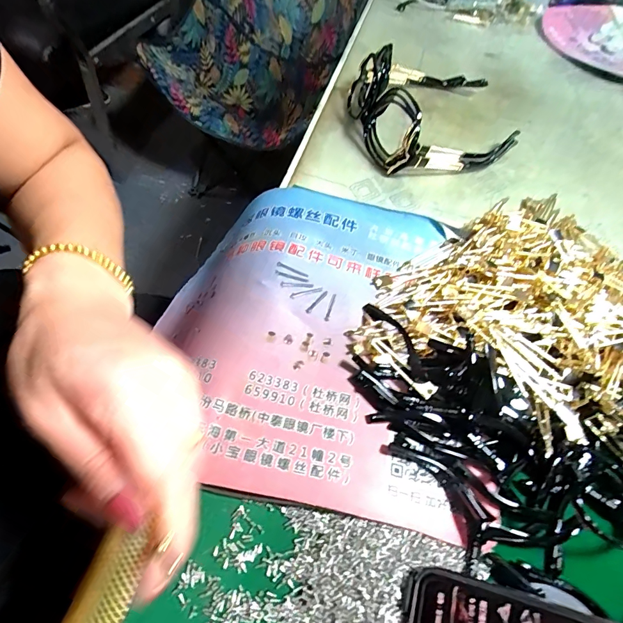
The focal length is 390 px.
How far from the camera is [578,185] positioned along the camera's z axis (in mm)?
411

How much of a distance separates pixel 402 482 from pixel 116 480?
166mm

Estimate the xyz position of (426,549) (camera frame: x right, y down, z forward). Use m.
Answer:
(0.065, 0.134, 0.221)

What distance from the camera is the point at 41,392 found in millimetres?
157

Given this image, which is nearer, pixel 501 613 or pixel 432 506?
pixel 501 613

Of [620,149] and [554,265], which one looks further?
[620,149]

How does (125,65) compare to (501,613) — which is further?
(125,65)

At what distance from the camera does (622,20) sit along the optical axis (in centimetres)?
66.0

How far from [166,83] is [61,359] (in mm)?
1084

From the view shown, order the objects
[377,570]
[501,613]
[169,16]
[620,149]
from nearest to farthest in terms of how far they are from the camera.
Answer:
[501,613], [377,570], [620,149], [169,16]

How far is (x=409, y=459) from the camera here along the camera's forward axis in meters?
0.248

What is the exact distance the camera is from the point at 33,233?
0.286 metres

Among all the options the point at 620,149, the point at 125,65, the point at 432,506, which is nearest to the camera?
the point at 432,506

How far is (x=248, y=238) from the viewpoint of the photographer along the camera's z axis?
1.092 ft

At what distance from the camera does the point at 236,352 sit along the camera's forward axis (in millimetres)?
274

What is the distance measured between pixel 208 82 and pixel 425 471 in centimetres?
121.2

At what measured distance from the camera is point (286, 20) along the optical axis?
45.99 inches

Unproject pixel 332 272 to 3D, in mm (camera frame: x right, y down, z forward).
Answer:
(17, -31, 312)

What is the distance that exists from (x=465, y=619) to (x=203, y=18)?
141.2cm

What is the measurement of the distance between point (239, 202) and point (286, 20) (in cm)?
56.4

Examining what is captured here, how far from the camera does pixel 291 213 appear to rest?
341 mm

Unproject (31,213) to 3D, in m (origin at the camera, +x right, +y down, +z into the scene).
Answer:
(-0.203, -0.071, 0.284)

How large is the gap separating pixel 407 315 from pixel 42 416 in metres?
0.232
